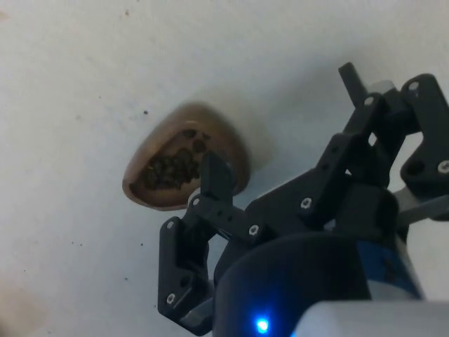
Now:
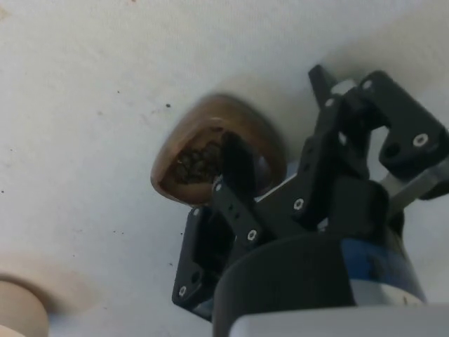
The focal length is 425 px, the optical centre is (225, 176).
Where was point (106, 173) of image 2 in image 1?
[75, 178]
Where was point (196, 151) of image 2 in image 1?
[167, 157]
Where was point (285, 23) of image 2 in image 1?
[257, 45]
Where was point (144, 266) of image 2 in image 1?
[98, 281]
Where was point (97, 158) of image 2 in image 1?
[67, 163]
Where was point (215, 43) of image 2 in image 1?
[196, 57]
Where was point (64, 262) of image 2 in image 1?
[12, 279]
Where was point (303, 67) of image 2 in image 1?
[269, 83]
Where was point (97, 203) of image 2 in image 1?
[59, 211]
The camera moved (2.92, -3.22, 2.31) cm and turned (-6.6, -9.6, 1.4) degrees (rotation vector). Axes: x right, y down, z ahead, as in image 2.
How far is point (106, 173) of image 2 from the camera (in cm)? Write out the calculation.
Match in image 1: (75, 178)
Lens distortion: small
Corrected for the turn = (75, 178) rotated by (6.6, 9.6, -1.4) degrees = (150, 132)
Parallax in x = 150 − 106 = 44 px
Pixels from centre = 150 − 225 = -75 px
Depth = (focal length × move right − pixels from centre × move ahead) / parallax = (425 × 2.92 − (-75) × 2.31) / 44 = (1241 − (-173.25)) / 44 = 1414.25 / 44 = 32.1 cm
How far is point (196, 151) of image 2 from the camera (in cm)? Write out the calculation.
Match in image 1: (167, 157)
Lens distortion: small
Corrected for the turn = (167, 157) rotated by (6.6, 9.6, -1.4) degrees = (237, 108)
Parallax in y = 108 − 151 = -43 px
Pixels from centre = 108 − 176 = -68 px
Depth = (focal length × move down − pixels from centre × move ahead) / parallax = (425 × (-3.22) − (-68) × 2.31) / (-43) = (-1368.5 − (-157.08)) / (-43) = -1211.42 / (-43) = 28.2 cm
